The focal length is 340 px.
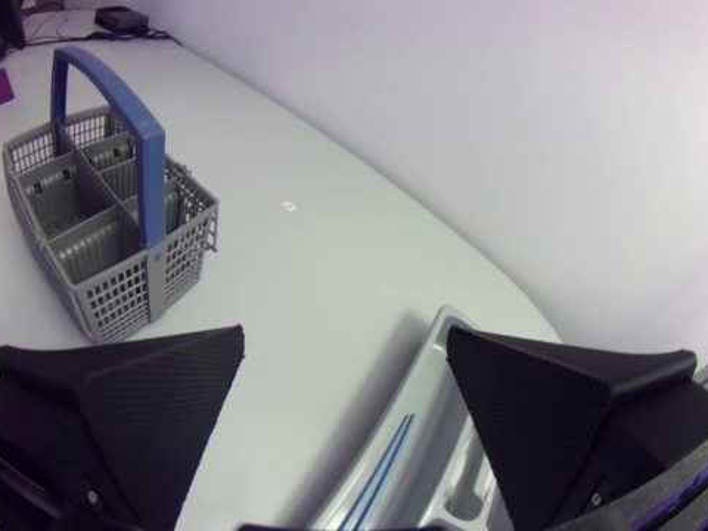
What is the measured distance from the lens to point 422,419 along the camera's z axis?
1.167ft

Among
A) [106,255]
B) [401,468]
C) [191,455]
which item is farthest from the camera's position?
[401,468]

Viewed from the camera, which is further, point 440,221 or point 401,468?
point 440,221

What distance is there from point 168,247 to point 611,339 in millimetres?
876

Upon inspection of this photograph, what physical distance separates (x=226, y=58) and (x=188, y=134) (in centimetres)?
40.0

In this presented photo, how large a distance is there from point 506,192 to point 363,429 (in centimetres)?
51.1

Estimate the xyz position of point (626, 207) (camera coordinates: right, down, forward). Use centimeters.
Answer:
(52.9, -10.4, 48.5)

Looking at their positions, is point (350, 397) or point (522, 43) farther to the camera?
point (522, 43)

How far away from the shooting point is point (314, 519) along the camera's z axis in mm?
211

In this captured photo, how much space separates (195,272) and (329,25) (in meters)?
0.588

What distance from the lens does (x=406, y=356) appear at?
0.410 m

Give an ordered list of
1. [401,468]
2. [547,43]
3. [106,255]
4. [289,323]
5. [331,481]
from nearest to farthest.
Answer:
[106,255]
[331,481]
[401,468]
[289,323]
[547,43]

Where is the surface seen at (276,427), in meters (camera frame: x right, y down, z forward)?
(-0.072, 0.153, 0.284)

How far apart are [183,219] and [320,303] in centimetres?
19.0

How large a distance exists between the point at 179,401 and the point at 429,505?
0.927 feet

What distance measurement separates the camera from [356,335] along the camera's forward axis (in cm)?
39.7

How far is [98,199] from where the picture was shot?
236 millimetres

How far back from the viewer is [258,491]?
23.5 cm

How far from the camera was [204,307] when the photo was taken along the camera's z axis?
32.9 cm

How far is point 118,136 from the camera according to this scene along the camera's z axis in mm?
273

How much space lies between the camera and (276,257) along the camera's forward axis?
0.420m

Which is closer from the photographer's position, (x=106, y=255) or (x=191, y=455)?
(x=191, y=455)

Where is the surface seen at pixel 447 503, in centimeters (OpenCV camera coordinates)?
(10.3, 26.4, 29.2)
